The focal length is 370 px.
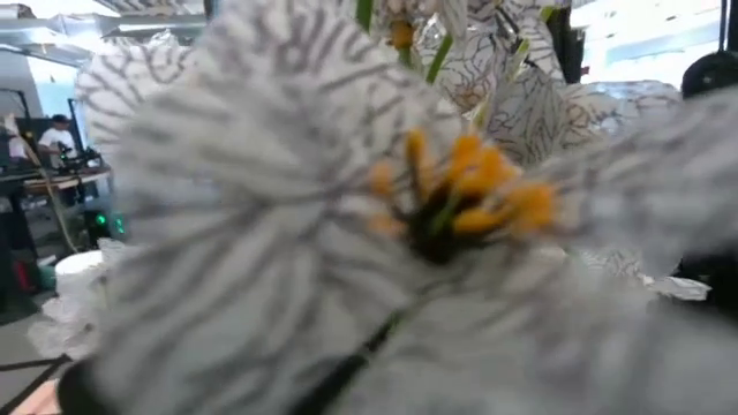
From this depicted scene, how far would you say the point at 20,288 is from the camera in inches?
109.69

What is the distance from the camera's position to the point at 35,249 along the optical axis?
317.8cm

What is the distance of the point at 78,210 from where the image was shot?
3717mm

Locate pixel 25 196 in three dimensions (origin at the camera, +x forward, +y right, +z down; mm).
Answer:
(3265, -3054, -129)

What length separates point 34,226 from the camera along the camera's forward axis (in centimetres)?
330.3

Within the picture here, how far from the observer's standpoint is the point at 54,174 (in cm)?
359.9

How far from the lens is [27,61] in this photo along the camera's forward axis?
397.7 cm

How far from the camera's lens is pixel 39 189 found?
3.417 metres

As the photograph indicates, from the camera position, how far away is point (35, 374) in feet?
6.623

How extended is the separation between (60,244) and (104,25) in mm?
2617

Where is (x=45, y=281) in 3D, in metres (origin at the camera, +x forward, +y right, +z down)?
(3.068, -2.709, 0.586)

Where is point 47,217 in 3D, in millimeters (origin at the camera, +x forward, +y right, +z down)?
(3456, -3031, 57)

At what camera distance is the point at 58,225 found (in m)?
3.519

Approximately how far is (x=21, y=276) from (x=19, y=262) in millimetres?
115
